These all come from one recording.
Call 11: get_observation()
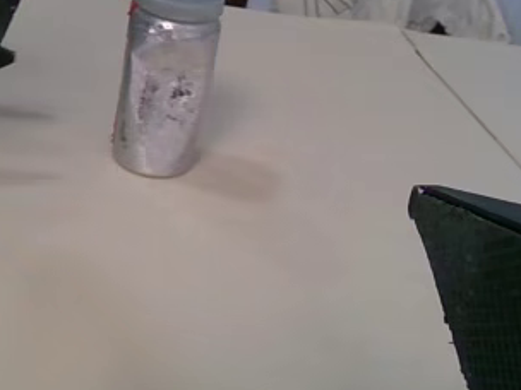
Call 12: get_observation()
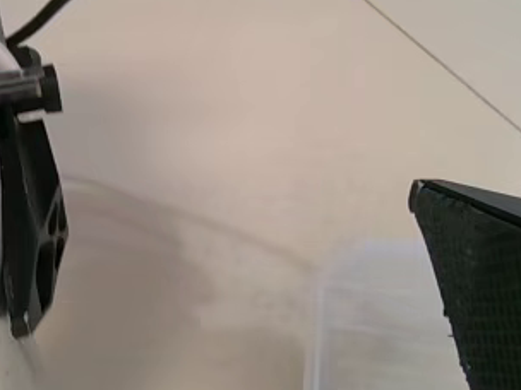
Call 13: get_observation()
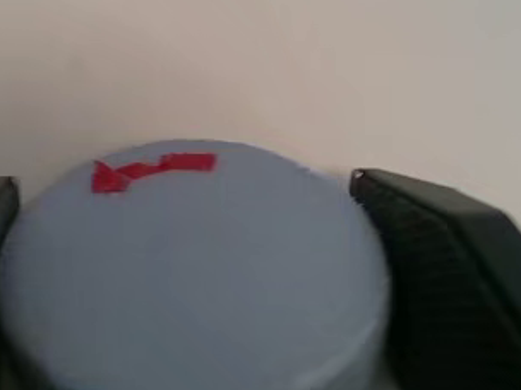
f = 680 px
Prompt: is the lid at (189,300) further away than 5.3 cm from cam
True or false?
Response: true

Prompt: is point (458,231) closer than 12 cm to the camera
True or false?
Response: true

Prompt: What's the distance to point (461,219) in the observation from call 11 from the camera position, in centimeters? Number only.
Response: 9.5

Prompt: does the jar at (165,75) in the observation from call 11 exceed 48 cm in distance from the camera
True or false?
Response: false

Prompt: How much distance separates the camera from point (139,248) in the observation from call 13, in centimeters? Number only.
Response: 8.0

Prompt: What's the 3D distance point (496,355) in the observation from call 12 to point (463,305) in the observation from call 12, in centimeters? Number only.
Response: 0.9

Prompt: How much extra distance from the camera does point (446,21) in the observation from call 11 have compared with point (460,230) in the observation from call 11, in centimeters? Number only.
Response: 113.9

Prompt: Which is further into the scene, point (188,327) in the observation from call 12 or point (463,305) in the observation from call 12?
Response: point (188,327) in the observation from call 12

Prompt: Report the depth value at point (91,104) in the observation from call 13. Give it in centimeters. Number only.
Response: 12.0

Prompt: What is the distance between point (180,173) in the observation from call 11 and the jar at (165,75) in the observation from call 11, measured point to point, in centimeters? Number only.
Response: 6.4

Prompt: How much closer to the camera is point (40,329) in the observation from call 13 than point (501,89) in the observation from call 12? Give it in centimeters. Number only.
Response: 36.9

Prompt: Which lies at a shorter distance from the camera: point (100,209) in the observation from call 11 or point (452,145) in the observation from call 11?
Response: point (100,209) in the observation from call 11

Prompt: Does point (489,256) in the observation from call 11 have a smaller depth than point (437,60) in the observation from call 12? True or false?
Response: true

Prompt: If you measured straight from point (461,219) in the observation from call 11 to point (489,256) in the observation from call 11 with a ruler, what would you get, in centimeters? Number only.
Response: 0.7

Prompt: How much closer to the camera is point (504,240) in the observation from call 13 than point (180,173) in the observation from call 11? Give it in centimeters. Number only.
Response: 33.3

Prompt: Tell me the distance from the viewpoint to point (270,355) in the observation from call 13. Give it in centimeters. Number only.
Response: 7.3

